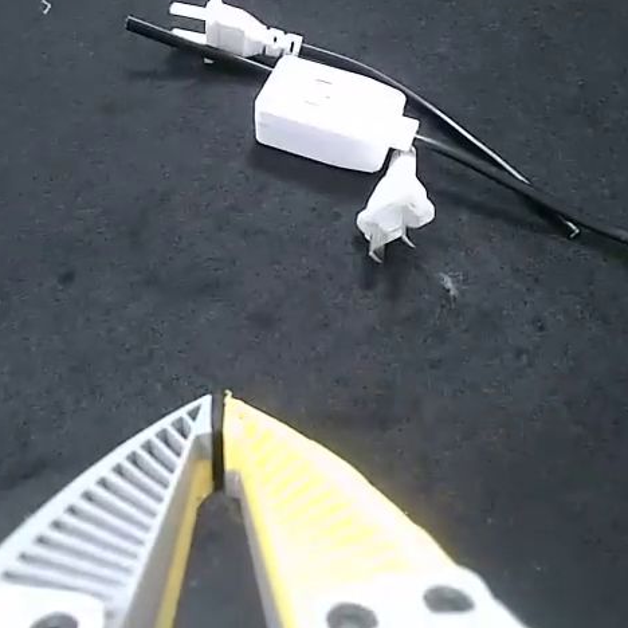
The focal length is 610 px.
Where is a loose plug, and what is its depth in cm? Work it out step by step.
Pixel: (392, 210)
Edge pixels: (373, 191), (427, 223)
Apparent size = sqrt((427 - 373)**2 + (223 - 191)**2) = 63 px
Actual size ~ 2.2 cm
Depth = focal length * actual size / apparent size = 610 * 2.2 / 63 = 21.3 cm
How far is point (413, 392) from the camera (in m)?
0.187
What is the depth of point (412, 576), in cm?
7.7
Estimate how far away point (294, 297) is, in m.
0.200
